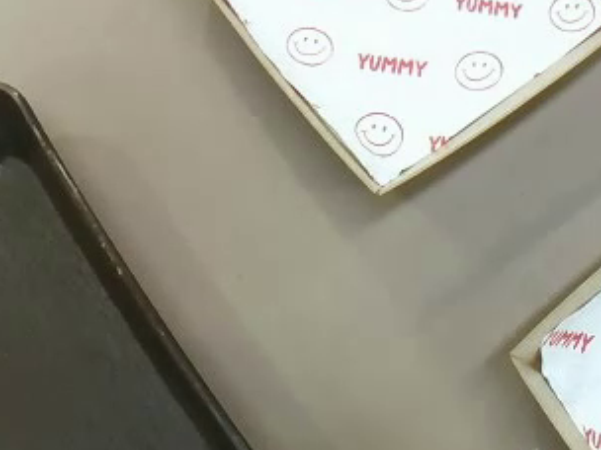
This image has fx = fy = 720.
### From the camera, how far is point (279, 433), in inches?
9.7

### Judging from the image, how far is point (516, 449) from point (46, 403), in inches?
6.9

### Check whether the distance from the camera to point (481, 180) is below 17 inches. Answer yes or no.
Yes.

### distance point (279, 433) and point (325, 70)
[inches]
5.4

